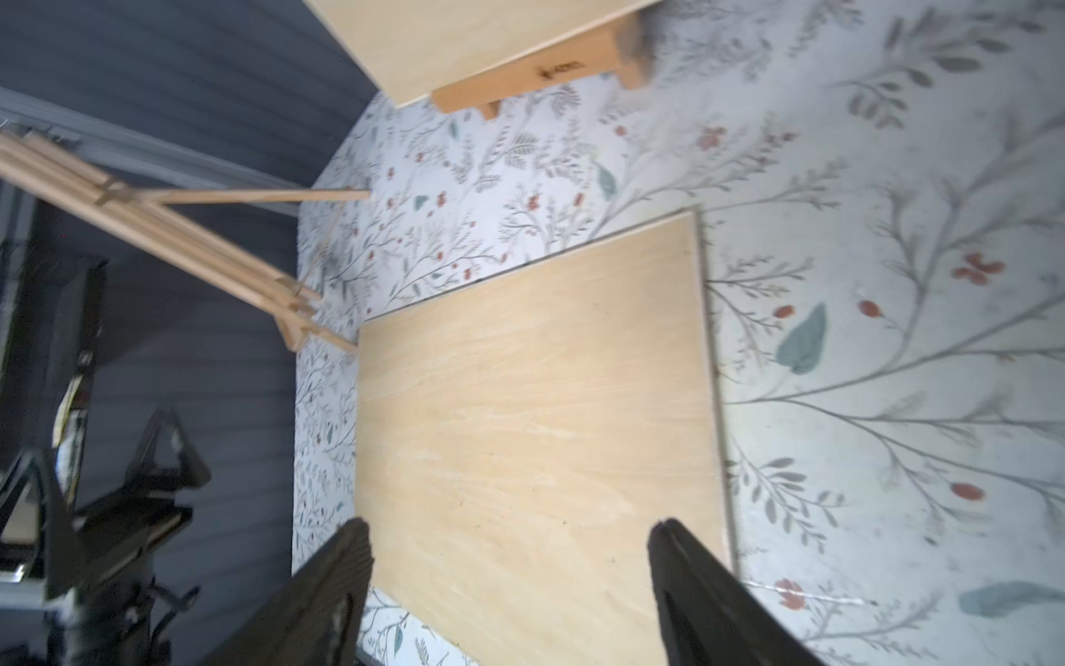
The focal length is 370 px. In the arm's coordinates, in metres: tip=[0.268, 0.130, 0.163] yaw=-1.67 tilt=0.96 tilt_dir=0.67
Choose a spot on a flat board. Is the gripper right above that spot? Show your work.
Flat board: at (536, 404)
Where the gripper would land: (716, 464)
Gap right in the picture ~ -0.130 m
Gap up in the picture ~ 0.027 m
Picture right, in the arm's axes = (cos(yaw), sin(yaw)) = (cos(-1.67), sin(-1.67)) = (-0.099, -0.995)
Picture up, in the arm's axes = (-sin(yaw), cos(yaw)) = (0.995, -0.099)
Move = gap right * picture right + gap up * picture up = -0.130 * (-0.099, -0.995) + 0.027 * (0.995, -0.099) = (0.040, 0.127) m
Target = tip + move = (0.268, 0.130) + (0.040, 0.127) = (0.308, 0.257) m
Distance to move = sqrt(0.040**2 + 0.127**2) = 0.133 m
Lined up (within 0.02 m)? 0.133 >= 0.02, so no
